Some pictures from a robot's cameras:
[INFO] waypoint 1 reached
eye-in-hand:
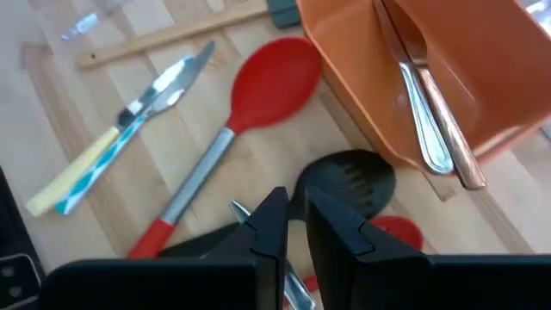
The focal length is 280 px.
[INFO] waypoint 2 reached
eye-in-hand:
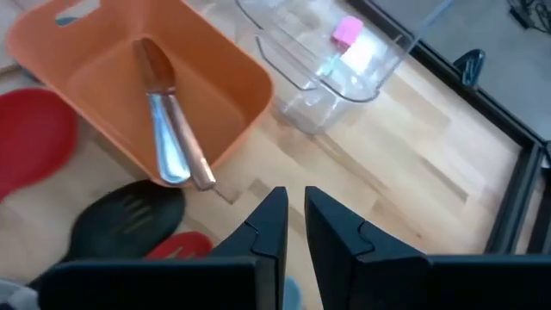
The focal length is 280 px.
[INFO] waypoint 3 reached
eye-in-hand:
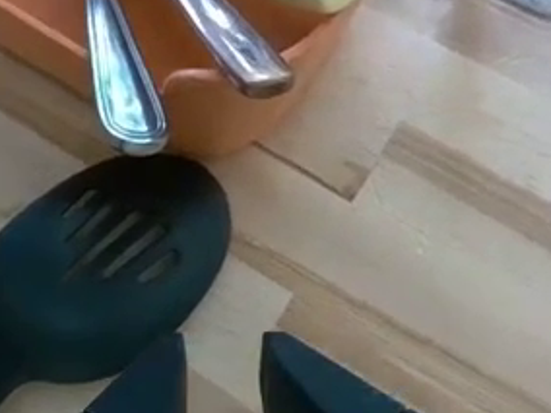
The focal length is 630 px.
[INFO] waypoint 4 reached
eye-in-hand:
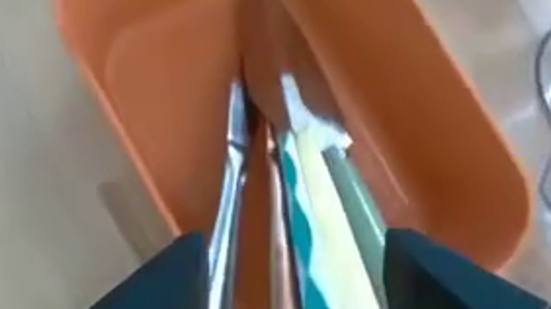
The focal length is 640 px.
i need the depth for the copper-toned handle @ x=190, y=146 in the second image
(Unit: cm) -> 22.6
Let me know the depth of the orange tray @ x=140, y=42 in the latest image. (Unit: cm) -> 32.6
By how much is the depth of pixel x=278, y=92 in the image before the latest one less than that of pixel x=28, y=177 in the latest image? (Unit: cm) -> 13.8
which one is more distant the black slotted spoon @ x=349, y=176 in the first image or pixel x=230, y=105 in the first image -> pixel x=230, y=105 in the first image
